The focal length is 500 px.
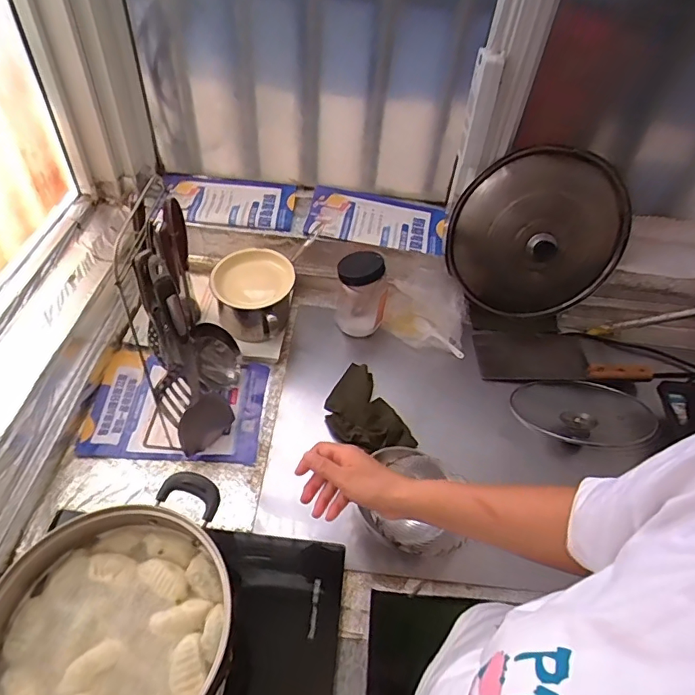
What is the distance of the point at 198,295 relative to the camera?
101.8 cm

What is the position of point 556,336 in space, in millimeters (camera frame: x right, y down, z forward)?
(428, -24, 1014)

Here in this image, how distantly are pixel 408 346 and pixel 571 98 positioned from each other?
0.589m

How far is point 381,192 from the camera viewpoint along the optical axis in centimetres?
106.9

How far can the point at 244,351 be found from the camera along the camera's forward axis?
2.985ft

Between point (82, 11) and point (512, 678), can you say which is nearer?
point (512, 678)

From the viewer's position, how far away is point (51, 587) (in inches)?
21.02

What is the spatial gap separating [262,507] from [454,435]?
0.343 meters

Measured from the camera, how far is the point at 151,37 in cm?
88.6

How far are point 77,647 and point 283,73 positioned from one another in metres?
0.974

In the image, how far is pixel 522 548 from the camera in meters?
0.496

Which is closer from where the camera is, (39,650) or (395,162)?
(39,650)

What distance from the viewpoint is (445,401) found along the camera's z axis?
0.901 metres

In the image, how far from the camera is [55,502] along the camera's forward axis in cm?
71.1

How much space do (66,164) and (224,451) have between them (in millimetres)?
599

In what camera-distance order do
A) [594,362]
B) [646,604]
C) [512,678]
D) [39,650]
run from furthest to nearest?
[594,362]
[39,650]
[512,678]
[646,604]

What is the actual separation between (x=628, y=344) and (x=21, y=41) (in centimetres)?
119.4

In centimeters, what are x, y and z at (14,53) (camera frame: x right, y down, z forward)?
(-50.3, -44.4, 74.8)

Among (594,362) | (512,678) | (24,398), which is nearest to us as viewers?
(512,678)

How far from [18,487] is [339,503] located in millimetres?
454

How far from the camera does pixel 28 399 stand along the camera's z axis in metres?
0.699

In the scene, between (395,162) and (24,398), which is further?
(395,162)

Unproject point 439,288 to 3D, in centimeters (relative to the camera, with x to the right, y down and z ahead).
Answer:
(18.2, -11.8, 98.3)
